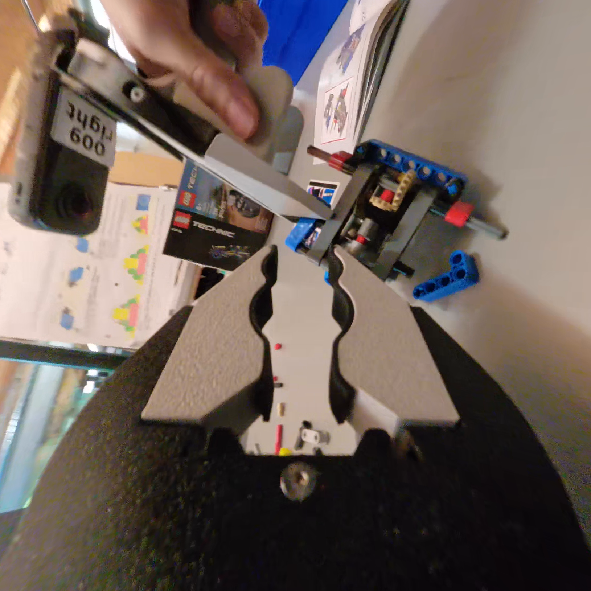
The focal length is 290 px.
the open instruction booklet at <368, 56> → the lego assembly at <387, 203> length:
190 mm.
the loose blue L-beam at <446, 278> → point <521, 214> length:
39 mm.
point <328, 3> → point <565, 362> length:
503 mm.
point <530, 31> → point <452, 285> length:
126 mm.
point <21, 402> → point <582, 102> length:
6627 mm.
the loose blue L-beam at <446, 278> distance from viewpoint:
138 mm.
